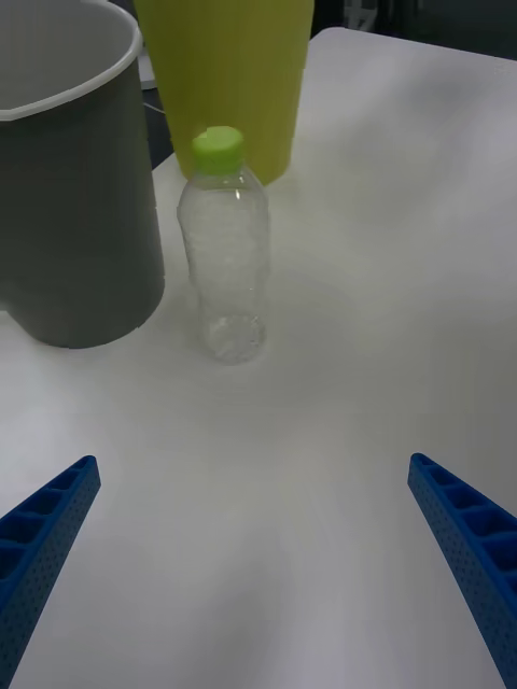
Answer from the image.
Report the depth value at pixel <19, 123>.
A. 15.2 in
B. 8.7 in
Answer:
B. 8.7 in
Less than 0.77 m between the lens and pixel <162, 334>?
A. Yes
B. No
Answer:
A. Yes
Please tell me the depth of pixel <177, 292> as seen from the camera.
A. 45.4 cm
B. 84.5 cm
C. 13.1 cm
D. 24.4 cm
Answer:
A. 45.4 cm
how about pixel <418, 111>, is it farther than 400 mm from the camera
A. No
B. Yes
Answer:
B. Yes
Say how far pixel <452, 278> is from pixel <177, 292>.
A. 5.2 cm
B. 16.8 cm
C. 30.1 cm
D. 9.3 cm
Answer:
C. 30.1 cm
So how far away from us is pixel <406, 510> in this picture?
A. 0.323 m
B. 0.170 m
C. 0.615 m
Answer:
A. 0.323 m
